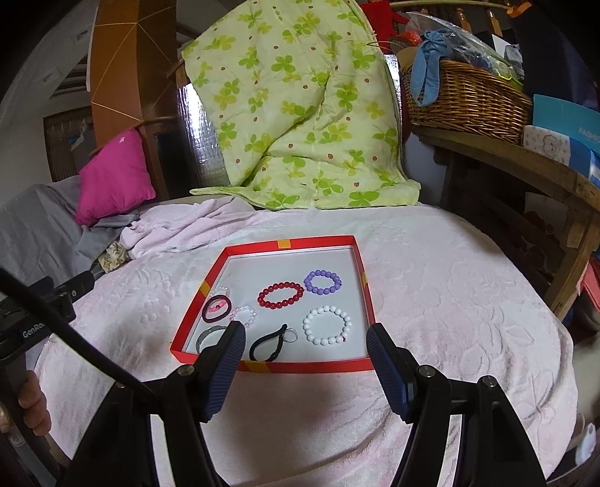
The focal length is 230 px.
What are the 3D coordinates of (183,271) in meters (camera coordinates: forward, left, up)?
(0.469, 0.272, -0.017)

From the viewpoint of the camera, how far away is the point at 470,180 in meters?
0.792

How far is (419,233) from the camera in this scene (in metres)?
0.494

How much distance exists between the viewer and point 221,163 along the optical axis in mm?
975

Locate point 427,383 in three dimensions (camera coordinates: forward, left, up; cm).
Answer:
(6.6, -4.4, -4.3)

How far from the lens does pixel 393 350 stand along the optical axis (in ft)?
0.286

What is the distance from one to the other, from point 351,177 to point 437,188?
52.1cm

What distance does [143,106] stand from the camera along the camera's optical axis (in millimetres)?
640

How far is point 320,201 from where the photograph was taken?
694 mm

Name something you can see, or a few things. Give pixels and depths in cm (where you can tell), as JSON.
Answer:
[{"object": "clear pink bead bracelet", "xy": [246, 314]}, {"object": "shallow red box", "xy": [365, 284], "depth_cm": 33.0}, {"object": "grey bangle", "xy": [210, 335]}, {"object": "wicker basket", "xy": [465, 100], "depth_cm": 38.5}, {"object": "dark maroon ring", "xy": [215, 308]}, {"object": "green clover quilt", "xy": [300, 112], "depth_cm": 75.9}]

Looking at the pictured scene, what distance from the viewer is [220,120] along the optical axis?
0.809 meters

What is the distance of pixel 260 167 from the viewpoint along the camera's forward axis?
0.878 meters

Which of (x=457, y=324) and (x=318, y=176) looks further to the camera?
(x=318, y=176)

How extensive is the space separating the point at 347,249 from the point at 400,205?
0.328 meters

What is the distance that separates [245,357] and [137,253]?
0.595 meters

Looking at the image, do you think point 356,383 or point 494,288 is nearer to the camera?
point 356,383

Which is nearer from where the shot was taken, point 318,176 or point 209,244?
point 209,244

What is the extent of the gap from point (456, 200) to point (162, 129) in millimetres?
1435
